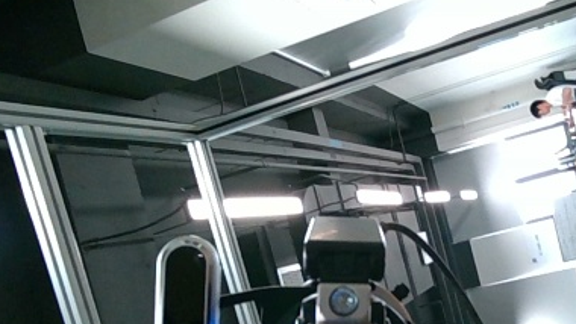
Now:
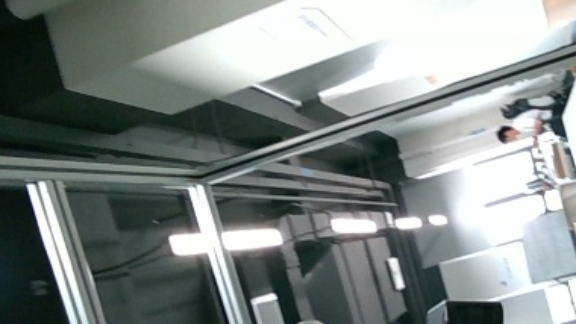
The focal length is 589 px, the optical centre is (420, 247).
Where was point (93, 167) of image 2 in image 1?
[79, 116]
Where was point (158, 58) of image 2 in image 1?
[177, 20]
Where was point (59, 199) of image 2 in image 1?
[38, 146]
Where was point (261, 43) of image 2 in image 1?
[281, 5]
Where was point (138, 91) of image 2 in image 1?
[161, 56]
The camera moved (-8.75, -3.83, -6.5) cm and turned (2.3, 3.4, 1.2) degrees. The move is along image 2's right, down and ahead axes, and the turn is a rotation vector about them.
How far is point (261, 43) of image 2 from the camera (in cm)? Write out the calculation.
Same point in image 1: (281, 5)
Lens distortion: small
Without the rotation = (281, 5) rotated by (-2.3, -3.4, -1.2) degrees = (241, 32)
Parallax in x = 241 - 261 = -20 px
Pixels from centre = 241 - 420 = -179 px
Depth = (focal length × move right - pixels from centre × move ahead) / parallax = (589 × (-8.75) - (-179) × (-6.5)) / (-20) = (-5153.75 - 1163.5) / (-20) = -6317.25 / (-20) = 315.9 cm
